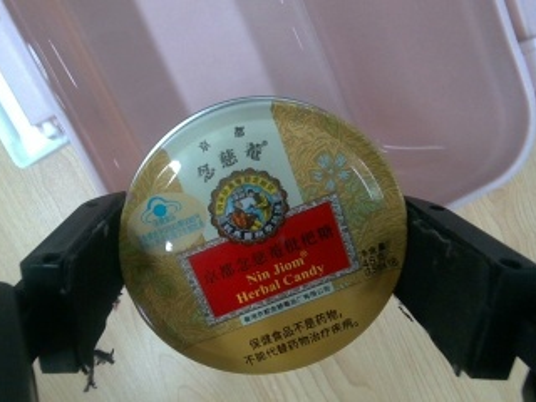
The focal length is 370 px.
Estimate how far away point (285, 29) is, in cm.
24.0
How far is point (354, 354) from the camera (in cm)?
28.6
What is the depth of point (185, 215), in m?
0.08
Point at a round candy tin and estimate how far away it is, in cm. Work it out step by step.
Location: (263, 235)
Opposite edges: (123, 235), (406, 235)
Span in pixels = 406 - 123 = 283 px
Physical span ≈ 6.5 cm
Distance from the camera = focal length × physical span / span in pixels = 370 × 6.5 / 283 = 8.5 cm
